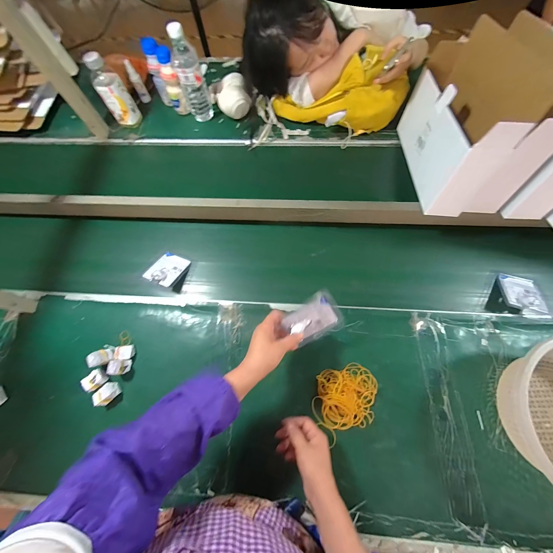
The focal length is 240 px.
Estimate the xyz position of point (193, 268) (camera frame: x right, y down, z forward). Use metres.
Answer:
(-0.214, -0.022, 0.629)

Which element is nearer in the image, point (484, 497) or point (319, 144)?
point (484, 497)

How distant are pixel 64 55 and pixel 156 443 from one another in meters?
0.954

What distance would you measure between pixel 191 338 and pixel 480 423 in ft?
2.023

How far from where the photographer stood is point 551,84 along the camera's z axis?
47.4cm

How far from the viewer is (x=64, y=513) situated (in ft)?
0.699

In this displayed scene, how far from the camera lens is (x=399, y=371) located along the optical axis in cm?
51.2

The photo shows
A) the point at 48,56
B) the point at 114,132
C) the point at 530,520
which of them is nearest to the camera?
the point at 530,520

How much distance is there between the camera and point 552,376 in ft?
1.624

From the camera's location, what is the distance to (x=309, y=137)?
2.517 feet

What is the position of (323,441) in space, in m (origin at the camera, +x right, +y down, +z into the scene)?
(0.084, 0.294, 0.433)

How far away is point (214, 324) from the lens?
56.8 cm

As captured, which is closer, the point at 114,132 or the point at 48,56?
the point at 48,56

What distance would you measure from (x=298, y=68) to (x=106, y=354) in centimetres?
89.4

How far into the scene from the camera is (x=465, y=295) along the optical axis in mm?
580

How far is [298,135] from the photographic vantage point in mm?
766

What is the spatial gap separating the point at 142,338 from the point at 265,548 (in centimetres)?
44.6

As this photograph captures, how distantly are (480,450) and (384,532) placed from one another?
23.2 cm

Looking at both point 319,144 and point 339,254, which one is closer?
point 339,254

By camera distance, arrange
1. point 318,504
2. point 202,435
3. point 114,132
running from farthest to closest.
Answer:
point 114,132
point 318,504
point 202,435

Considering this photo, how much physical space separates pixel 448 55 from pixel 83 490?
1.051 metres

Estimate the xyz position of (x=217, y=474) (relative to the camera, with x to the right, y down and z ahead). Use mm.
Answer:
(-115, 383, 470)

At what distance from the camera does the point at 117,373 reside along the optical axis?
20.23 inches
